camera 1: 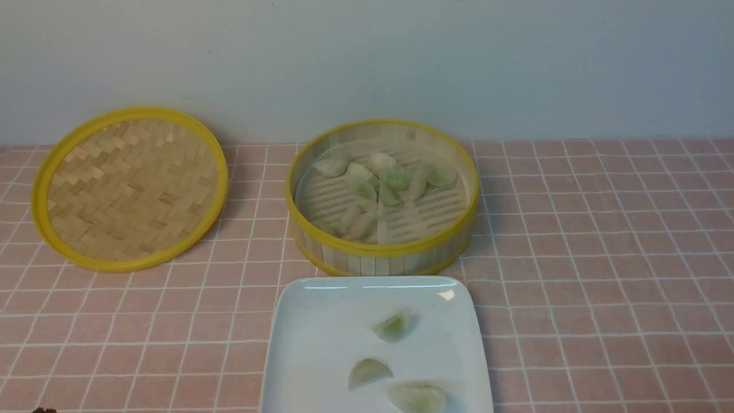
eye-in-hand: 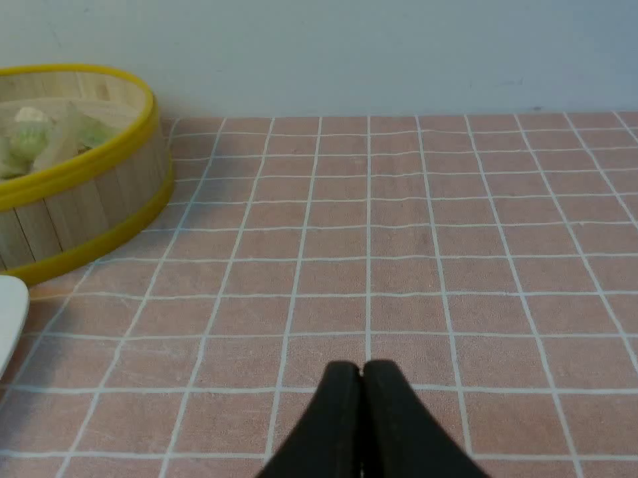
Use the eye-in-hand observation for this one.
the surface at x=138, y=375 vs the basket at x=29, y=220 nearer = the surface at x=138, y=375
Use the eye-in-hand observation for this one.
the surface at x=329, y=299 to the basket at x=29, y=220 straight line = 0.19 m
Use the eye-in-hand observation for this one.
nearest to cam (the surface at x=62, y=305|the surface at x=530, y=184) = the surface at x=62, y=305
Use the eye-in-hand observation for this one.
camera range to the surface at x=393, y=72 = 0.58 m
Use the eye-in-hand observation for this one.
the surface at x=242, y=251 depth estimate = 0.42 m
